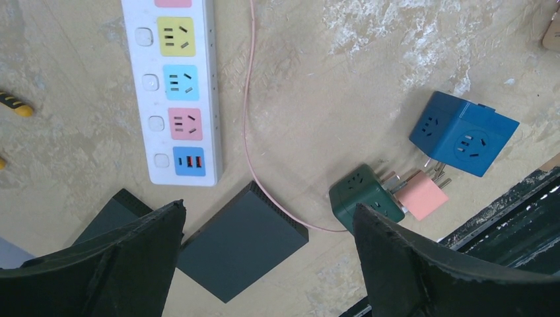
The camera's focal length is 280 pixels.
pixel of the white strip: (177, 92)
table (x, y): (331, 79)
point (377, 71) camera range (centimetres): 30
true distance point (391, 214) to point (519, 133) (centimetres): 17
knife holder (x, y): Knife holder not found.
